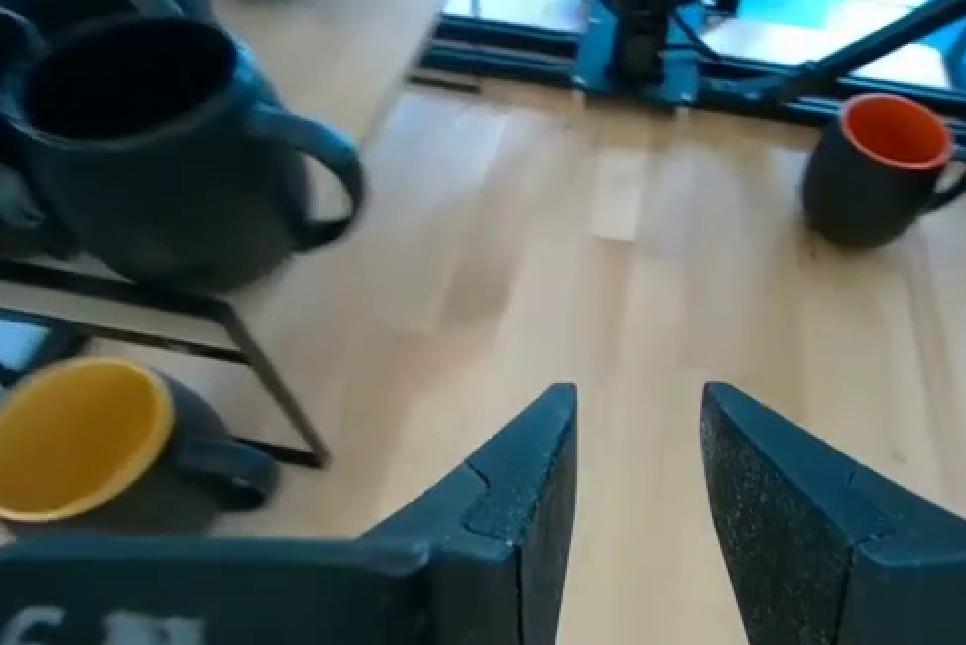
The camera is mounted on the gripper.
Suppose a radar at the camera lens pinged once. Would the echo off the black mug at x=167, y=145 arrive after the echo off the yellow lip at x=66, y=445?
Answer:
no
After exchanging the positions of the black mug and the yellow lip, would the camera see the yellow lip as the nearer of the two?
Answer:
yes
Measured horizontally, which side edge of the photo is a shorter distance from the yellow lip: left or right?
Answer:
left
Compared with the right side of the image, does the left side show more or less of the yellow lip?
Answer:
more
